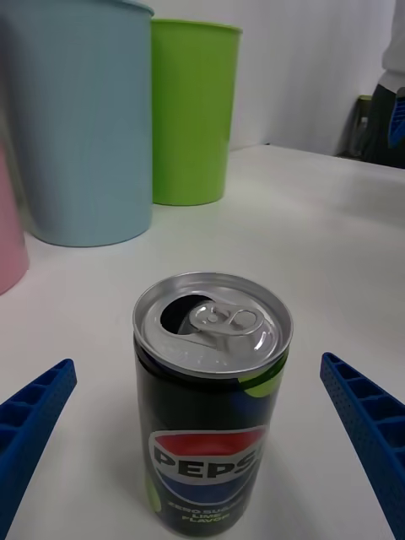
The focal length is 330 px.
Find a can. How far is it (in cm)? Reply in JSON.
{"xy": [213, 396], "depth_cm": 9.3}
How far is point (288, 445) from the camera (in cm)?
17.7
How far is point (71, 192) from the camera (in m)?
0.331
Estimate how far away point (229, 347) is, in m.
0.100
